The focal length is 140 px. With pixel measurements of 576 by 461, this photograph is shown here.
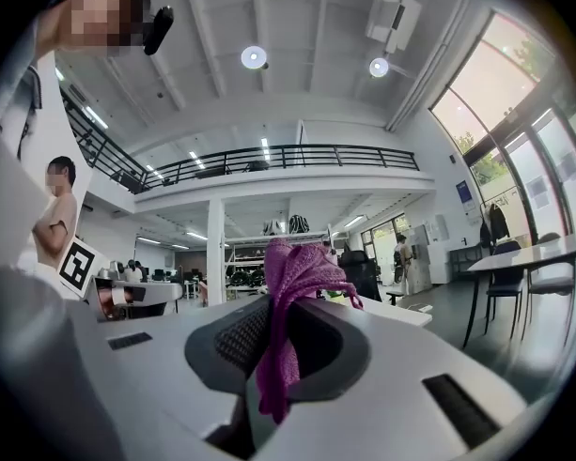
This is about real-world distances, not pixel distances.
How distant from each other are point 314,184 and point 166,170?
384.8 cm

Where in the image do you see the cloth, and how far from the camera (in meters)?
(281,311), 0.096 meters

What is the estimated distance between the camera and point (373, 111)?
3.380 m

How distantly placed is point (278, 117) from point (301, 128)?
0.861 metres

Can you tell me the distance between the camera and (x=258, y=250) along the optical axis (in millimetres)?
7251

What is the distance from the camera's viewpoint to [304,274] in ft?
0.350

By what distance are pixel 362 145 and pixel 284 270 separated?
433.6cm

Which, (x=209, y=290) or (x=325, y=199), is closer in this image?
(x=209, y=290)

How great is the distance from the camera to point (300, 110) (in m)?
3.296

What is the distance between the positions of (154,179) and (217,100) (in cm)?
304.8

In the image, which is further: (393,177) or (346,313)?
(393,177)

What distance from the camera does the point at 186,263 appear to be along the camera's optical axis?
5.032 metres

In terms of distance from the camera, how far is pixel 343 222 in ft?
15.902

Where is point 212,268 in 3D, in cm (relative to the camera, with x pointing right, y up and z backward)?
(-126.1, -64.3, -219.0)

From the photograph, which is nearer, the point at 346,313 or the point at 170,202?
the point at 346,313

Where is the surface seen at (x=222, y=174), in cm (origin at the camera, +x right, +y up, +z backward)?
(-147.4, 126.5, -287.7)

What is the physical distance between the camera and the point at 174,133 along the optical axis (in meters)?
3.013

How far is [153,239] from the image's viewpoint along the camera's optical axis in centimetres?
403.8
